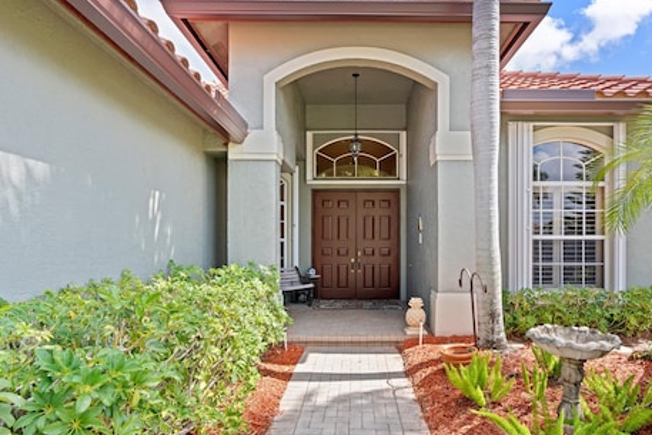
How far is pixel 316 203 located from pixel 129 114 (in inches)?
248

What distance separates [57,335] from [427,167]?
6.36 meters

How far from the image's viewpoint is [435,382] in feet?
15.2

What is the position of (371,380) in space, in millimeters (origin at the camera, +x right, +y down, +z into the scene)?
(568, 2005, 5063)

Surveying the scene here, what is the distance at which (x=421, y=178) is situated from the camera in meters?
8.22

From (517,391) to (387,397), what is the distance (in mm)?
1356

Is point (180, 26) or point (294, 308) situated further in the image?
point (294, 308)

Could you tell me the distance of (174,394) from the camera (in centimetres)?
246

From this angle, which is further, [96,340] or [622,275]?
[622,275]

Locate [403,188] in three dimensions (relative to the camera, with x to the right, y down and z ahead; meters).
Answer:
(1.92, -0.69, 10.35)

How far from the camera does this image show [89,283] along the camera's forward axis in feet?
12.2

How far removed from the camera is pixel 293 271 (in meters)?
9.21

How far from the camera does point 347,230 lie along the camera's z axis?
1058 cm

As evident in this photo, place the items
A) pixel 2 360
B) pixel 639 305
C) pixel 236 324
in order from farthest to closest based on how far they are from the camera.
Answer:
pixel 639 305 → pixel 236 324 → pixel 2 360

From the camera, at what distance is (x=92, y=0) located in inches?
128

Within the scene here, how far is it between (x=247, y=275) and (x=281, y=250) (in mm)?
4073

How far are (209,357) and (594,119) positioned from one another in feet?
24.8

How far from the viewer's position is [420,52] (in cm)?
670

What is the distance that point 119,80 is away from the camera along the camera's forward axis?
449 centimetres

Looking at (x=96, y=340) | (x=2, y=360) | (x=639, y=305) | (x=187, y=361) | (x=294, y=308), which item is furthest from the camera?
(x=294, y=308)

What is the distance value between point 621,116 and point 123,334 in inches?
325

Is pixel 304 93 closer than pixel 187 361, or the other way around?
pixel 187 361

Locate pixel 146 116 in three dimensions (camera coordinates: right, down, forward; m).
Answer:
(-2.02, -1.13, 4.99)
